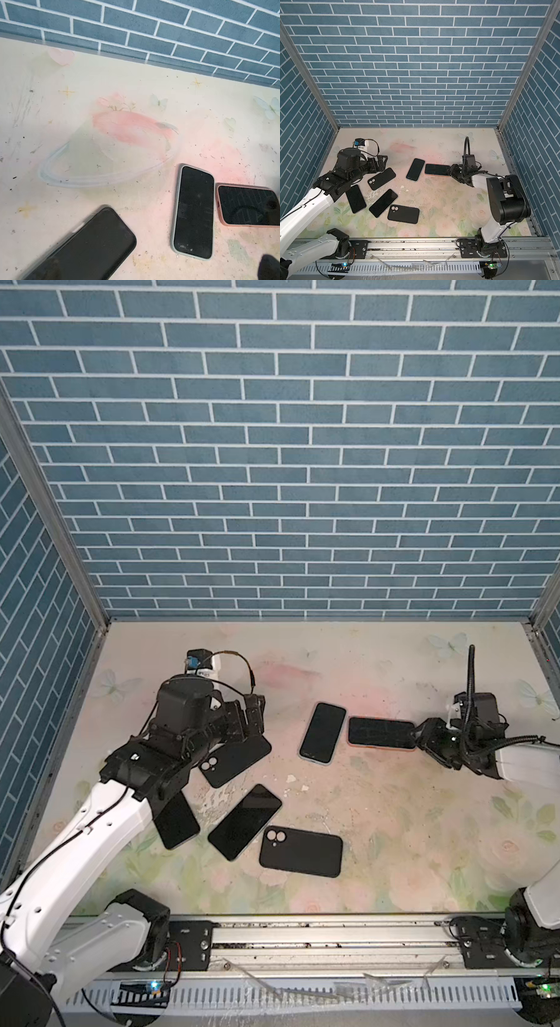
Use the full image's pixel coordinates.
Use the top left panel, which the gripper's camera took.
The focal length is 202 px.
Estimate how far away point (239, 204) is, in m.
0.399
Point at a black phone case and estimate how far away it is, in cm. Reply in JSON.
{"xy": [83, 259], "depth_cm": 27.8}
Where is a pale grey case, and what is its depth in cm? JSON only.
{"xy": [192, 211], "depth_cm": 35.8}
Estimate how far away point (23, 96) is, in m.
0.364
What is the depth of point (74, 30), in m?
0.454
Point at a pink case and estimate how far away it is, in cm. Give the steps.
Position in the image: (249, 210)
Edge pixels: (249, 225), (251, 186)
Span in the image = sqrt((251 - 249)^2 + (225 - 186)^2) = 39 px
True span ≈ 7.7 cm
Depth = focal length * true span / span in the image = 202 * 7.7 / 39 = 39.9 cm
